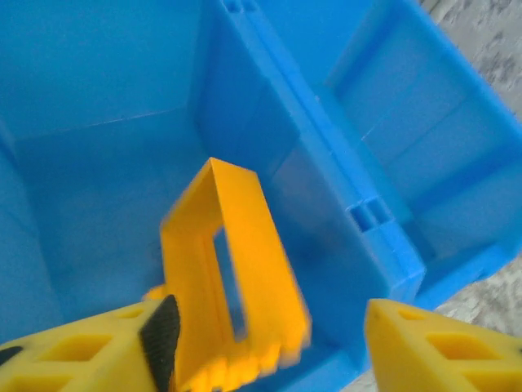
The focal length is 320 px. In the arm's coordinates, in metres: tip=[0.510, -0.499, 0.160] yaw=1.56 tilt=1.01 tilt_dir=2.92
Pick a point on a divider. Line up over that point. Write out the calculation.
Divider: at (326, 156)
Going straight down, the gripper lands at: (206, 352)
Gap right in the image ≈ 0.031 m
Gap up in the image ≈ 0.073 m
Image right, in the arm's axes = (cos(yaw), sin(yaw)) = (cos(1.56), sin(1.56)) = (0.011, 1.000)
Image up, in the arm's axes = (-sin(yaw), cos(yaw)) = (-1.000, 0.011)
Move = gap right × image right + gap up × image up = 0.031 × (0.011, 1.000) + 0.073 × (-1.000, 0.011) = (-0.073, 0.032) m
Target = tip + move = (0.510, -0.499) + (-0.073, 0.032) = (0.437, -0.467) m
Length of the move = √((-0.073)² + 0.032²) = 0.080 m
Lined up before moving (within 0.02 m)? 0.080 ≥ 0.02, so no
